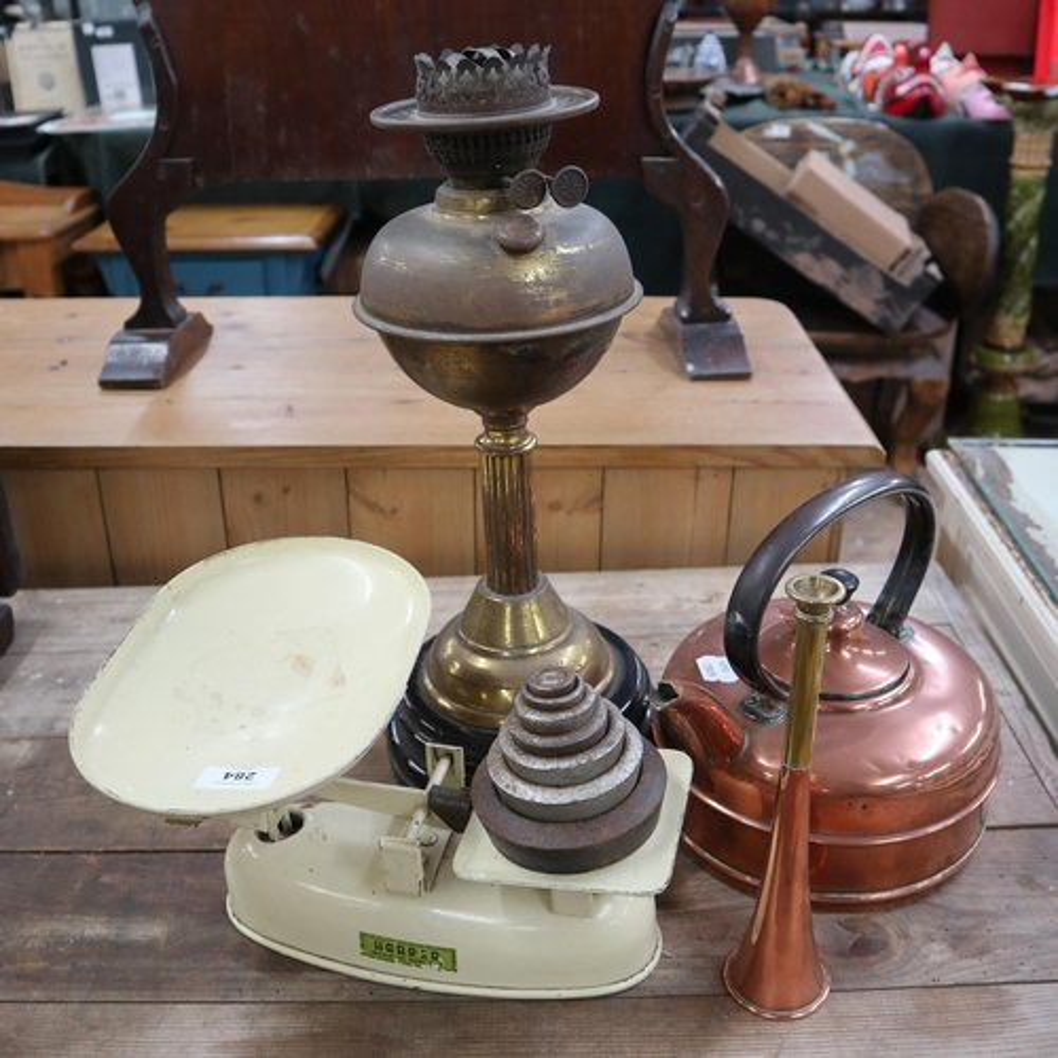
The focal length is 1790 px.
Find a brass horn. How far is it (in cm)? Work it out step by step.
Pixel: (783, 887)
Edge pixels: (775, 1018), (817, 574)
Size in pixels = sqrt((817 - 775)**2 + (1018 - 574)**2) = 446 px
True size ~ 24.9 cm
Depth = focal length * true size / size in pixels = 1790 * 24.9 / 446 = 99.9 cm
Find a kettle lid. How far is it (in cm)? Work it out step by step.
Pixel: (843, 654)
Edge pixels: (762, 631), (906, 673)
Size in pixels = sqrt((906 - 762)**2 + (673 - 631)**2) = 150 px
True size ~ 9.2 cm
Depth = focal length * true size / size in pixels = 1790 * 9.2 / 150 = 109.8 cm
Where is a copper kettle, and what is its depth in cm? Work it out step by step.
Pixel: (862, 737)
Edge pixels: (811, 500), (858, 902)
Size in pixels = sqrt((858 - 811)**2 + (902 - 500)**2) = 405 px
True size ~ 24.5 cm
Depth = focal length * true size / size in pixels = 1790 * 24.5 / 405 = 108.3 cm
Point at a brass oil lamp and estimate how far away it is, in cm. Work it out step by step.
Pixel: (500, 356)
Edge pixels: (481, 756), (494, 51)
Size in pixels = sqrt((494 - 481)**2 + (756 - 51)**2) = 705 px
True size ~ 40.3 cm
Depth = focal length * true size / size in pixels = 1790 * 40.3 / 705 = 102.3 cm
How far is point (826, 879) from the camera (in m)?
1.079
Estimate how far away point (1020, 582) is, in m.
1.340
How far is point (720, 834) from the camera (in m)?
1.104
